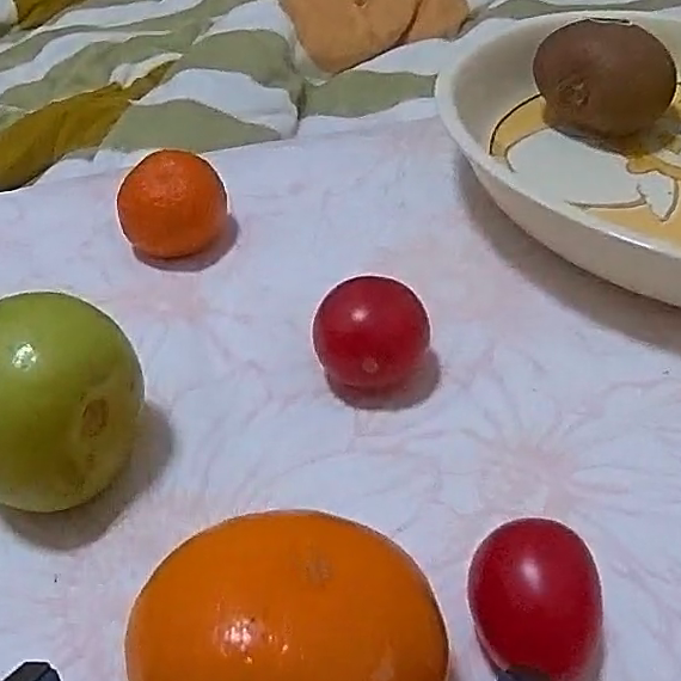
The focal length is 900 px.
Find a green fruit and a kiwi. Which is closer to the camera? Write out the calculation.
Green fruit: at (37, 387), depth ≈ 19.3 cm
Kiwi: at (608, 80), depth ≈ 28.7 cm
Depths: 19.3 < 28.7
Closer to the camera: green fruit
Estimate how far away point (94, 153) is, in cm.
64.2
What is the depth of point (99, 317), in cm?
20.5
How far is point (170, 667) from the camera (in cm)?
15.1
